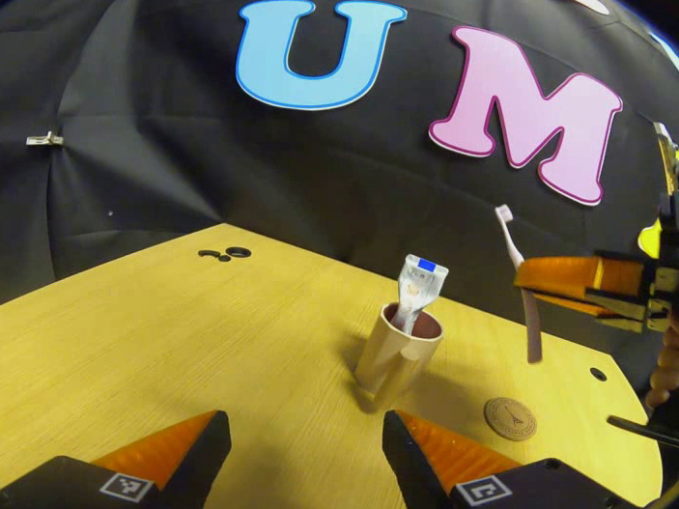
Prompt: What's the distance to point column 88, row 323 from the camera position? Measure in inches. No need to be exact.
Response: 11 inches

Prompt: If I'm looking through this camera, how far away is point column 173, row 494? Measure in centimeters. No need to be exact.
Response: 6 centimeters

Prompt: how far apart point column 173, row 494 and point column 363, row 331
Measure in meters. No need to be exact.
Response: 0.40 meters

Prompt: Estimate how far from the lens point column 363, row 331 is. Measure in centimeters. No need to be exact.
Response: 44 centimeters

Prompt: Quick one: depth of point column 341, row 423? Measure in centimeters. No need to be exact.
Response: 27 centimeters

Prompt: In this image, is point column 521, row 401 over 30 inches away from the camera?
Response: no

